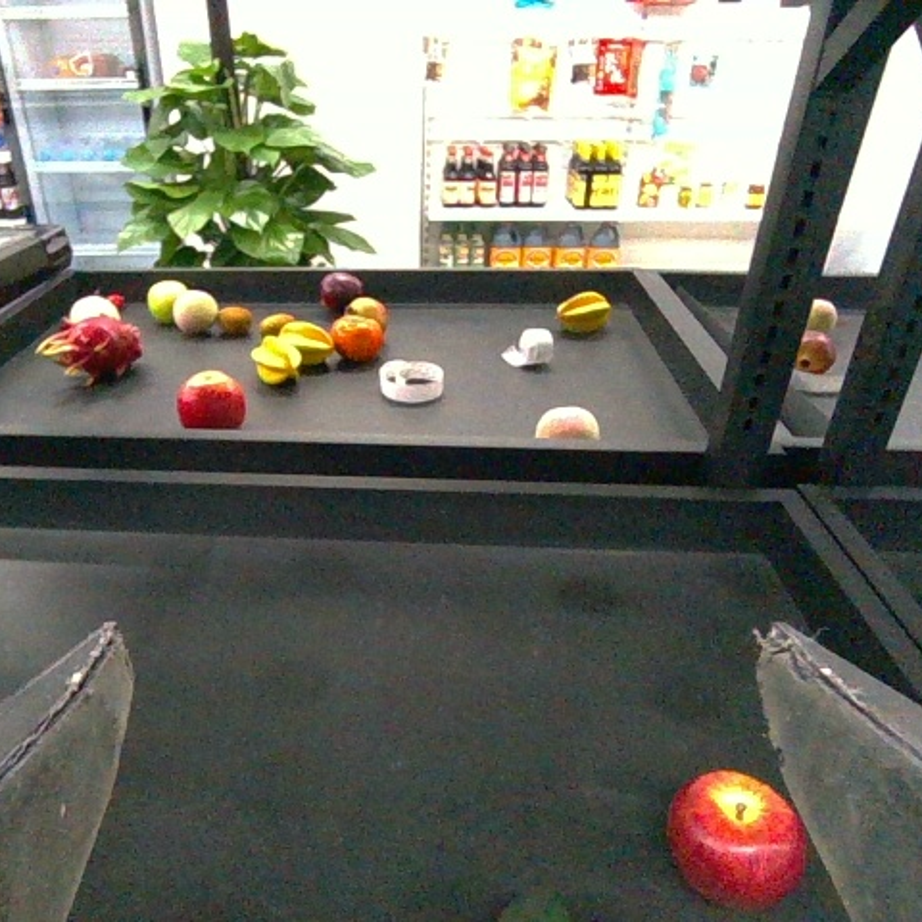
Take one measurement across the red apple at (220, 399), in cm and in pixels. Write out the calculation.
Physical size: about 9.2 cm
Edges: (177, 399), (244, 399)
Apparent size = 244 - 177 = 67 px
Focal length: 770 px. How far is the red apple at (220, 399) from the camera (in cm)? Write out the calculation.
Distance = focal length * physical size / apparent size = 770 * 9.2 / 67 = 105.7 cm
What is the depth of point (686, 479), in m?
0.874
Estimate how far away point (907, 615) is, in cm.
65.0
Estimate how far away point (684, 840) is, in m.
0.494
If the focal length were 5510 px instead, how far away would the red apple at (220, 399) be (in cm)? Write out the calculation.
Distance = focal length * physical size / apparent size = 5510 * 9.2 / 67 = 756.6 cm
